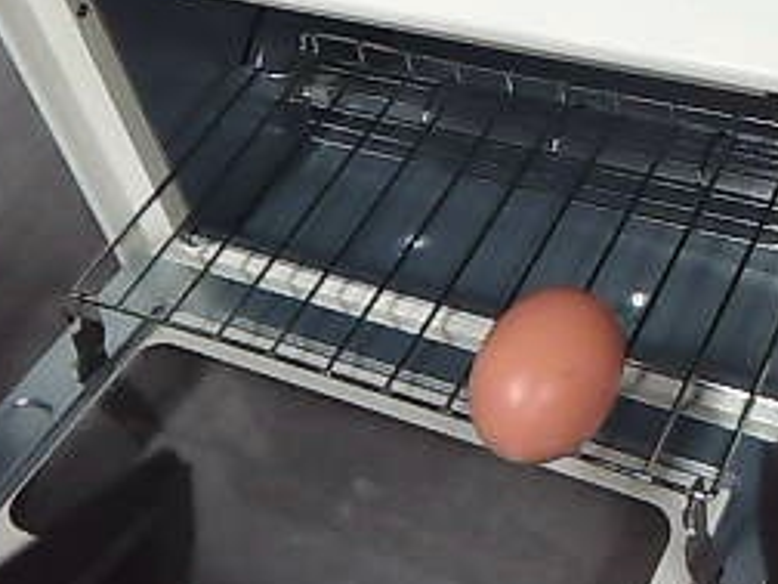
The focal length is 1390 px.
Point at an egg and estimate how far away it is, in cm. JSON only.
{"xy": [554, 353], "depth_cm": 43.2}
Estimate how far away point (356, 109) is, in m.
0.630
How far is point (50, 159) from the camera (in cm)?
69.9
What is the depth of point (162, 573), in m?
0.111
